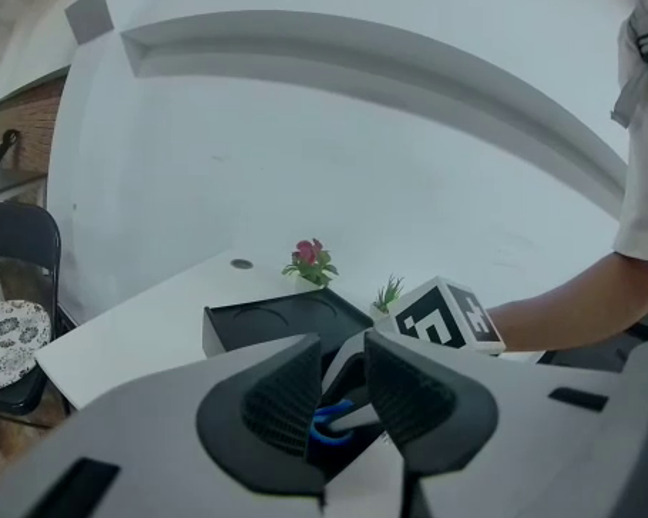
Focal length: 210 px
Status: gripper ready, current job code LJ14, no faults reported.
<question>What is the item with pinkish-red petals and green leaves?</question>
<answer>A potted flower</answer>
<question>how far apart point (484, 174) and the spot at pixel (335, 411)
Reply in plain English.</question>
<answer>740 mm or so.</answer>
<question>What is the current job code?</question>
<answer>LJ14</answer>
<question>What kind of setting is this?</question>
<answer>It is an indoor room with a table against a plain wall.</answer>
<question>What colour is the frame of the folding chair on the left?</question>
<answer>Black</answer>
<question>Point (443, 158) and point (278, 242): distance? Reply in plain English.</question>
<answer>I get 594 mm.</answer>
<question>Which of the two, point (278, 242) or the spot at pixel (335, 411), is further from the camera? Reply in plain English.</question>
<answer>That would be point (278, 242).</answer>
